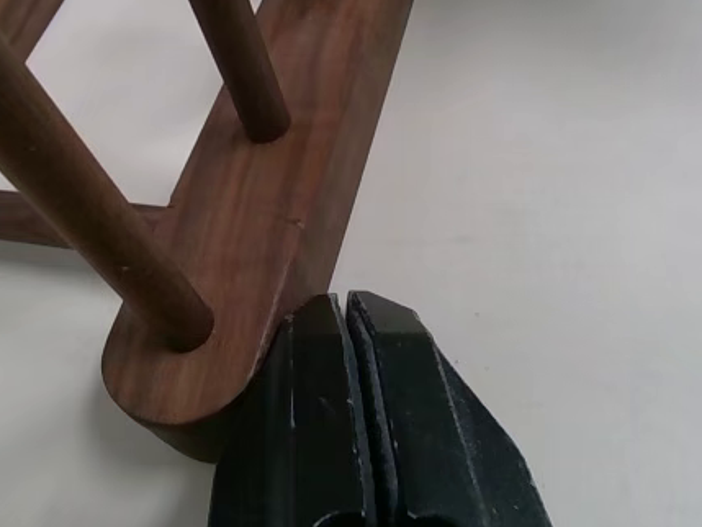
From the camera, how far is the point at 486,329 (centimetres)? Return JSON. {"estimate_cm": 10.7}
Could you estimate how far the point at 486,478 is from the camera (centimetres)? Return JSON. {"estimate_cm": 6.3}
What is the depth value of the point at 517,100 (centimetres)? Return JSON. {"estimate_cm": 13.1}
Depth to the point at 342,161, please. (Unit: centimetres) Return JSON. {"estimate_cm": 11.1}
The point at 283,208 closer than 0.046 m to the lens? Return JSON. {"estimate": false}
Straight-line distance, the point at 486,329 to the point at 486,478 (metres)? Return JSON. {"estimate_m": 0.045}
